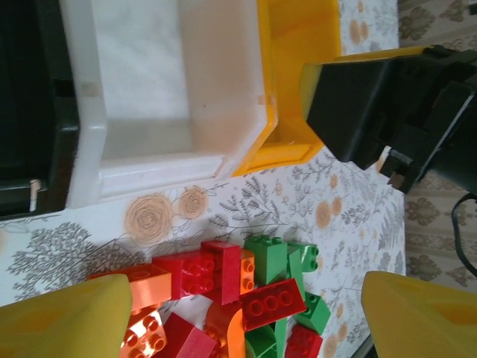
The yellow bin at (299,30) is placed, relative to the red lego at (226,253), to the right in this shot.
Horizontal move in the image needed to bring the white translucent bin at (168,74) to the red block at (269,303): right.
Toward the red block at (269,303), the white translucent bin at (168,74) must move in the image in this vertical direction: down.
The answer for where the red lego at (226,253) is vertically in the image relative to the yellow bin at (299,30) is down.
